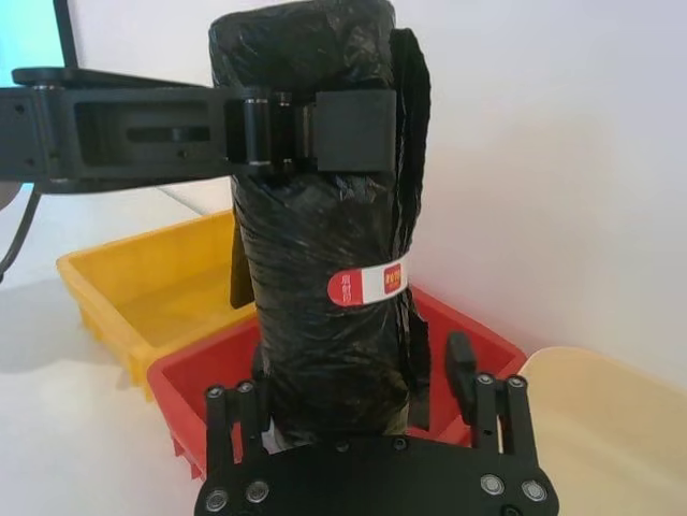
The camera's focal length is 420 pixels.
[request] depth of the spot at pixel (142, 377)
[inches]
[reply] 12.8 inches
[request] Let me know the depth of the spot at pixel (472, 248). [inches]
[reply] 15.5 inches
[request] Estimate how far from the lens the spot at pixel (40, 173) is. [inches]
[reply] 3.5 inches
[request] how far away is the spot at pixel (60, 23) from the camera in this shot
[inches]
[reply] 29.0 inches
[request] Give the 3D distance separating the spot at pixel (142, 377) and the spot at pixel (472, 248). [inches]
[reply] 11.9 inches
